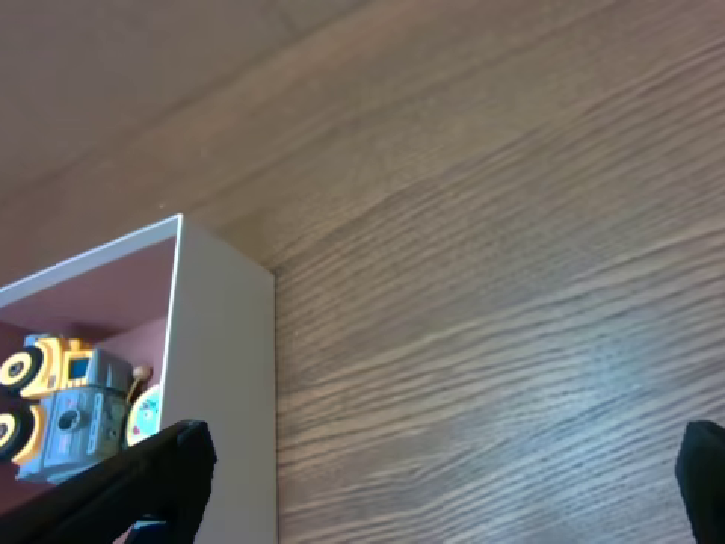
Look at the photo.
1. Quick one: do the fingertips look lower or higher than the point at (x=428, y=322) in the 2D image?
lower
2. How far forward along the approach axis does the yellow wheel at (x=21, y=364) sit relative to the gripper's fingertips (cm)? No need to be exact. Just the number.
20
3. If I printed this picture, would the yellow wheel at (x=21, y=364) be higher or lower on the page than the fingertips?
higher
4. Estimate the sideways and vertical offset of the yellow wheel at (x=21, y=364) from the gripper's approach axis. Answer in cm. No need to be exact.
left 29 / down 13
